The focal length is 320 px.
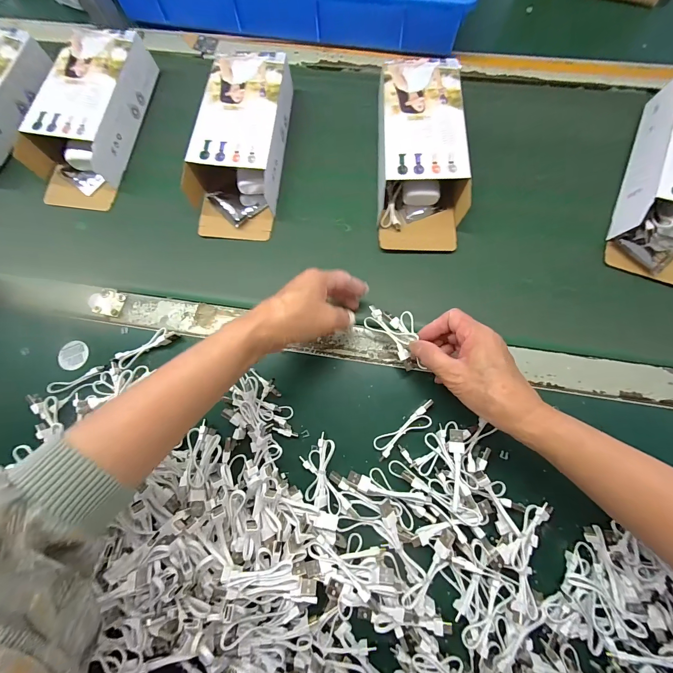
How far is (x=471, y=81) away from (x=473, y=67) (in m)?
0.028

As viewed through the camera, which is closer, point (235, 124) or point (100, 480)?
point (100, 480)

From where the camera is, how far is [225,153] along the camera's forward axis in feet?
1.274

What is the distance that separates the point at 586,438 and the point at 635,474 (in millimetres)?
33

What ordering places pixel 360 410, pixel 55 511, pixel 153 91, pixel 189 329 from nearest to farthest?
pixel 55 511 → pixel 360 410 → pixel 189 329 → pixel 153 91

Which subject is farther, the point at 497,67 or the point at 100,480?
the point at 497,67

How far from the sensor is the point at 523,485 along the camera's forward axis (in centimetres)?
32.2

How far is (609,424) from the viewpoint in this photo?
1.087ft

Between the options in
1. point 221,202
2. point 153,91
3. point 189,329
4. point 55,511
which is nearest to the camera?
point 55,511

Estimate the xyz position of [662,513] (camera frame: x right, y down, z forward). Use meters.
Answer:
(0.220, 0.119, 0.216)

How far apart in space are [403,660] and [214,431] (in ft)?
0.871

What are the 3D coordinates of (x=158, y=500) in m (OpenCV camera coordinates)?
(-0.167, 0.153, 0.300)

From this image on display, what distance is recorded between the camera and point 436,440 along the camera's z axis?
32.5 cm

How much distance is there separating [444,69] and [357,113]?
4.75 inches

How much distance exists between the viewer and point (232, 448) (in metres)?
0.328

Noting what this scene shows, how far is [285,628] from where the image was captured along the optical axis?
27.7 centimetres

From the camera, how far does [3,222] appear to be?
473 mm

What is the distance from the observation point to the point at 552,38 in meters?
0.579

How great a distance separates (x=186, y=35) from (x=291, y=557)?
29.03 inches

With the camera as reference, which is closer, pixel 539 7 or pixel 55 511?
pixel 55 511

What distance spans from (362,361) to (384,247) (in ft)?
0.493

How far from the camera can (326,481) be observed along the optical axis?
1.050ft

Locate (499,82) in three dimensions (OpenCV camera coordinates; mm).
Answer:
(235, -366, 461)
